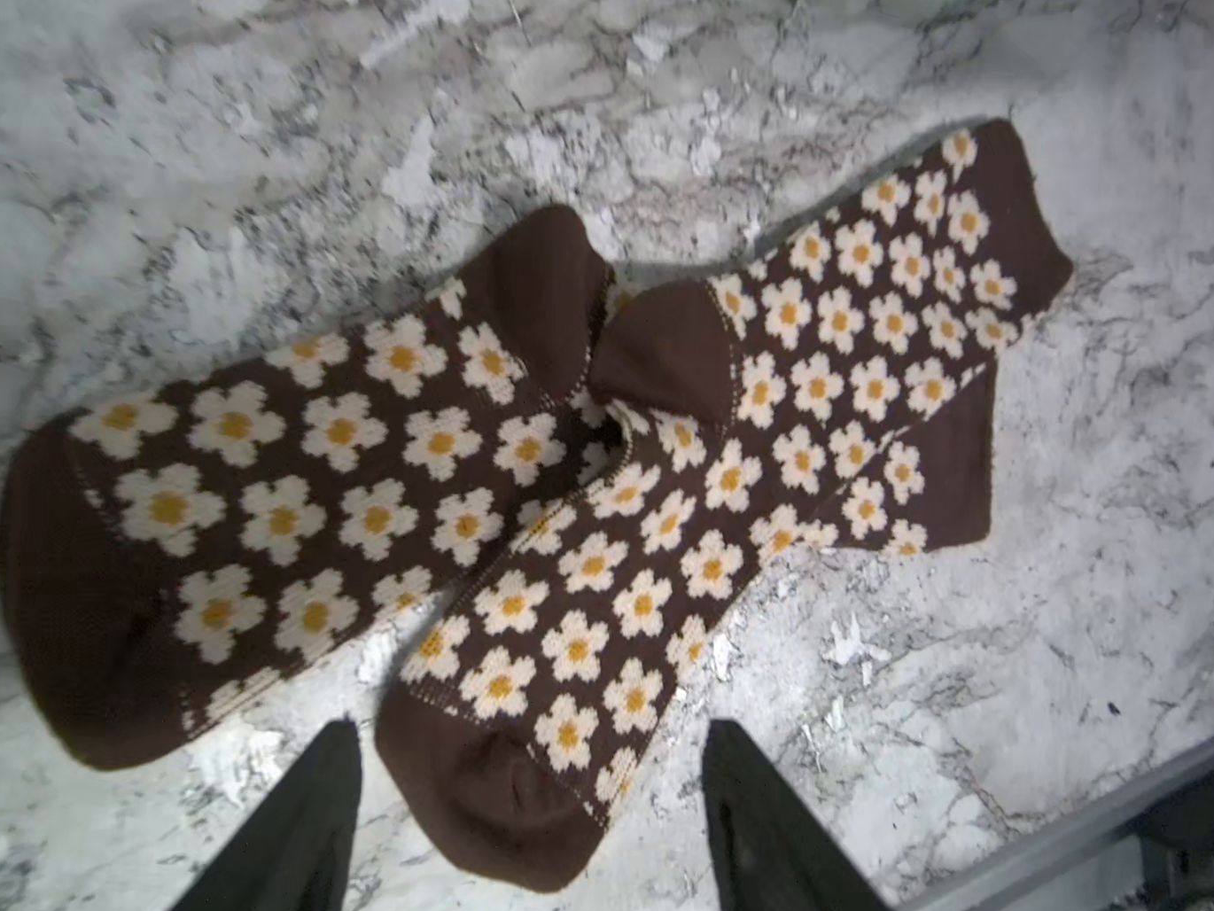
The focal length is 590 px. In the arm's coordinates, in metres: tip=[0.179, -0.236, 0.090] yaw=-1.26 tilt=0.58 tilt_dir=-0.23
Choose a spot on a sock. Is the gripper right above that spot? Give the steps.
Sock: pixel (777, 378)
Where the gripper would land: (434, 608)
Error right in the picture ≈ 0.112 m
Error up in the picture ≈ 0.063 m
Picture right, in the arm's axes = (cos(yaw), sin(yaw)) = (cos(-1.26), sin(-1.26)) = (0.306, -0.952)
Picture up, in the arm's axes = (-sin(yaw), cos(yaw)) = (0.952, 0.306)
Move = error right × picture right + error up × picture up = 0.112 × (0.306, -0.952) + 0.063 × (0.952, 0.306) = (0.094, -0.087) m
Target = tip + move = (0.179, -0.236) + (0.094, -0.087) = (0.273, -0.323) m
Distance to move = √(0.094² + (-0.087)²) = 0.128 m
Lined up (within 0.02 m)? 0.128 ≥ 0.02, so no
